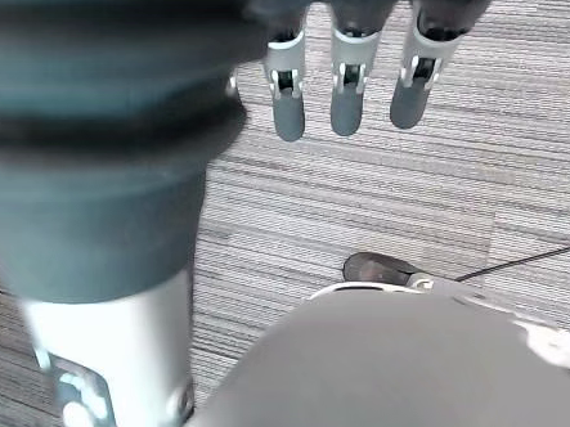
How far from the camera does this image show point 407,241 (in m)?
0.60

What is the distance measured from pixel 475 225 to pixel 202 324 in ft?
1.44

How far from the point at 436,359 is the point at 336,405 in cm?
4.2

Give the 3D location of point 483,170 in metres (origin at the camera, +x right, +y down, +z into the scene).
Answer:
(0.283, -0.060, 0.601)

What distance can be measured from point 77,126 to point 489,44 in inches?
27.93

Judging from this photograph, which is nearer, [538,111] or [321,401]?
[321,401]

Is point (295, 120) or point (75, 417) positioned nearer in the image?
point (75, 417)

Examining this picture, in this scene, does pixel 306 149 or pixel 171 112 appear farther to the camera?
pixel 306 149

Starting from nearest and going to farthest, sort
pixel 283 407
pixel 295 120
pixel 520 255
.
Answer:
pixel 283 407 < pixel 295 120 < pixel 520 255

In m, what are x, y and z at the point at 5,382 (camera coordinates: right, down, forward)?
(-0.531, 0.322, 0.736)

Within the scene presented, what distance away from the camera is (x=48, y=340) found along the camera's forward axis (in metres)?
0.07

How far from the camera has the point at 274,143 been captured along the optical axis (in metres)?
0.68

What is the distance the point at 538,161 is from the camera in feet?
1.93

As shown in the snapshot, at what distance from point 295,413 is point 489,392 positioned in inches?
2.33

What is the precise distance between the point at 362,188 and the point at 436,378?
0.52m

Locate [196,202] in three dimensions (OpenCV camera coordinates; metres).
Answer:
(-0.016, -0.002, 0.072)

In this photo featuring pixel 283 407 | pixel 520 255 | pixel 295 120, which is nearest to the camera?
pixel 283 407

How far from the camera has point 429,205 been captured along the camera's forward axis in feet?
1.99

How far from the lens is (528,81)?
24.11 inches

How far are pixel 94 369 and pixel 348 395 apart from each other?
0.226ft

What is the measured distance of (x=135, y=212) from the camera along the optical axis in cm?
6.3

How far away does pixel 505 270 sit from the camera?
0.57 metres

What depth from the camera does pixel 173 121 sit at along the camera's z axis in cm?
5.9
